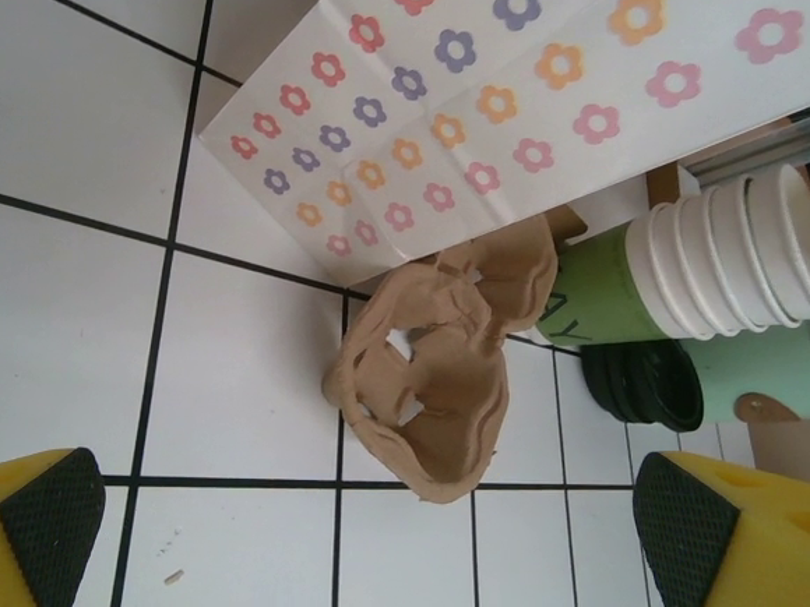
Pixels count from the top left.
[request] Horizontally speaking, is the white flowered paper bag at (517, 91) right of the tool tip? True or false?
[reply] true
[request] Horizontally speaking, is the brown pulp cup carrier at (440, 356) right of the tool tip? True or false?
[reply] true
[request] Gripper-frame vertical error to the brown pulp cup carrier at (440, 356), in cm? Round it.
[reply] 11 centimeters down
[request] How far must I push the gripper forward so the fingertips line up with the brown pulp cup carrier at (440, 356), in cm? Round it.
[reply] 20 centimeters
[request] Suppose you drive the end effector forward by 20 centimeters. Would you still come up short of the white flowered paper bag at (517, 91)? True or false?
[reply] false
